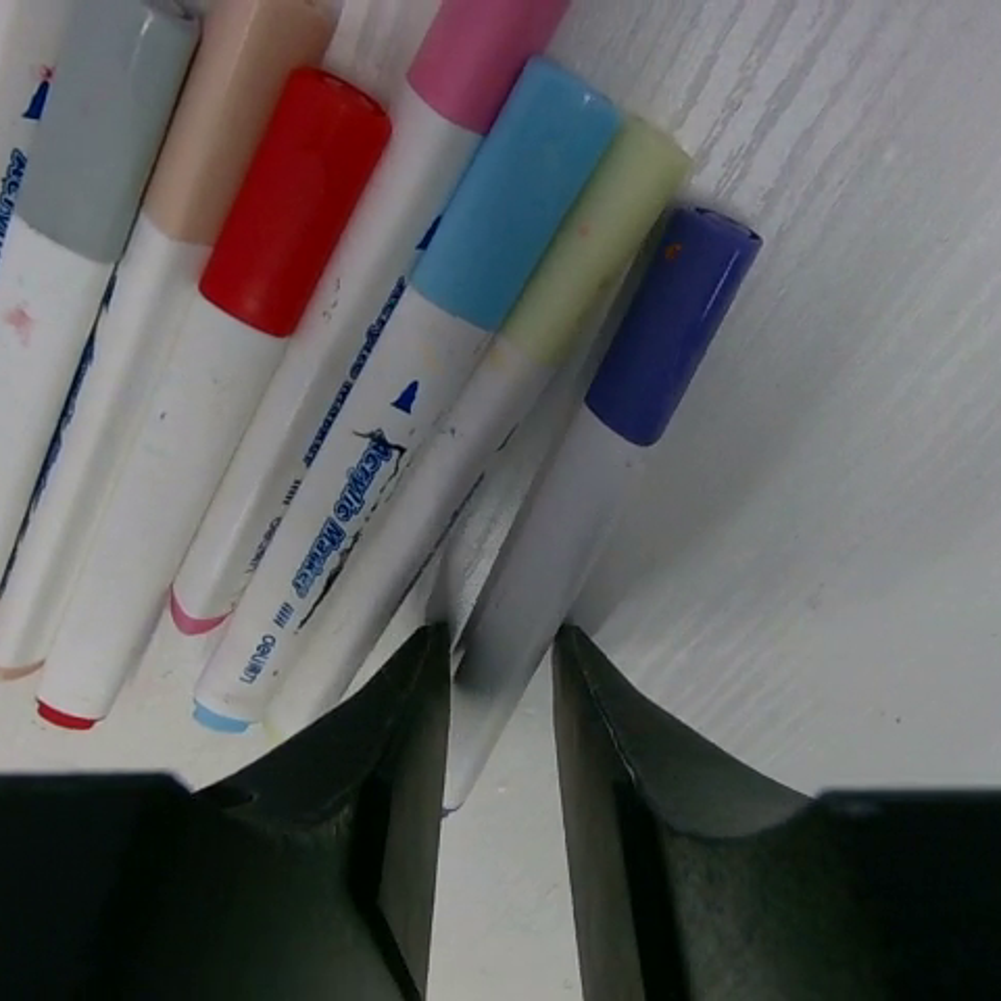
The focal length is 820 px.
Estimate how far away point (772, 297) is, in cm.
11.4
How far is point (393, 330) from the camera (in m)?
0.11
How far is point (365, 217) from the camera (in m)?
0.10
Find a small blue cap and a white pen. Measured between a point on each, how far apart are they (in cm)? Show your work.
Small blue cap: pixel (705, 255), depth ≈ 10.2 cm
White pen: pixel (126, 51), depth ≈ 9.0 cm
Offset in the image plane ≈ 7.0 cm
Depth offset = 10.2 - 9.0 = 1.2 cm
Total distance = sqrt(offset in the image plane^2 + depth offset^2) = sqrt(7.0^2 + 1.2^2) = 7.1 cm
